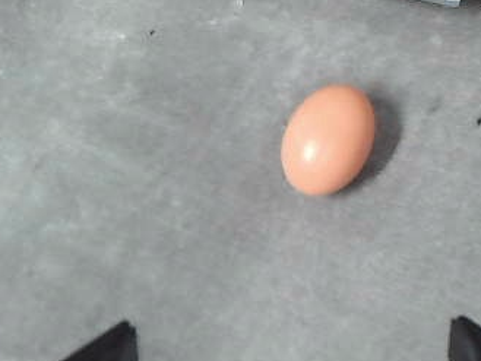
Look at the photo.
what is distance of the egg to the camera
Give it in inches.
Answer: I'd say 12.4 in.
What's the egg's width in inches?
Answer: I'd put it at 1.7 in.
